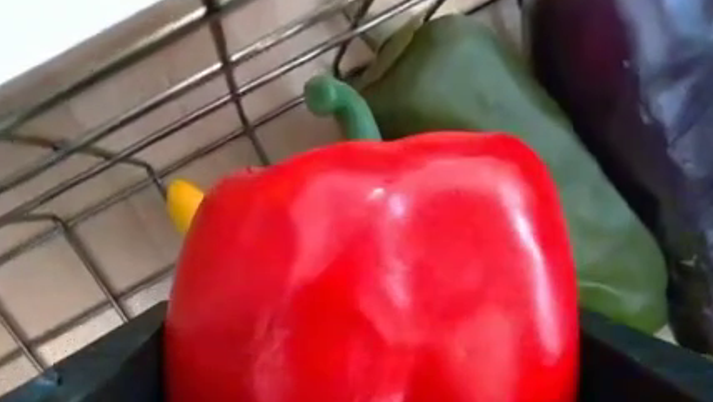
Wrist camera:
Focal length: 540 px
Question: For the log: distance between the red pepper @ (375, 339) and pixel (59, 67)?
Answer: 0.067m

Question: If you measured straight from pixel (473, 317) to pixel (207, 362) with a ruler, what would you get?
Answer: 0.038m

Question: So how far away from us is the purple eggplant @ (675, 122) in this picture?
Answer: 0.138m

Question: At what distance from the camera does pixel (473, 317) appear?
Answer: 0.074m

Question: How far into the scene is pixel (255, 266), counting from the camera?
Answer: 0.074m

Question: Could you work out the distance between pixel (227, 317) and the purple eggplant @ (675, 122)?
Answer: 0.119m

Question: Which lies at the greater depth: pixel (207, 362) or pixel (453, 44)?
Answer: Pixel (453, 44)

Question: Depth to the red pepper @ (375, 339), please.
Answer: 0.071m

